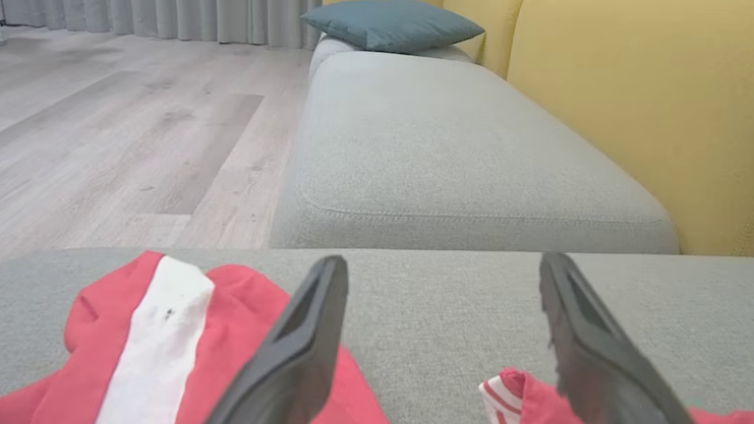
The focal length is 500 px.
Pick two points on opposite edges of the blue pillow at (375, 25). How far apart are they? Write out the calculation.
True size ~ 59.0 cm
Opposite edges: (311, 25), (478, 25)
Size in pixels = 478 - 311 = 167 px
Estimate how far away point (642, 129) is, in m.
0.870
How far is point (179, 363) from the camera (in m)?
0.243
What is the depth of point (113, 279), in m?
0.291
